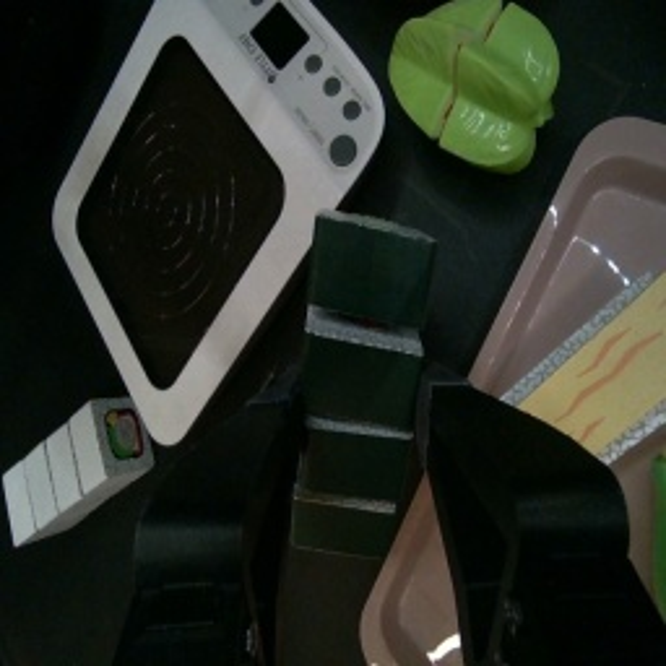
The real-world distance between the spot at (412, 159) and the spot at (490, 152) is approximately 45 millimetres.
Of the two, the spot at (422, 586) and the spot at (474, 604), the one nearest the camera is the spot at (474, 604).
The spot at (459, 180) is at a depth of 188 millimetres.
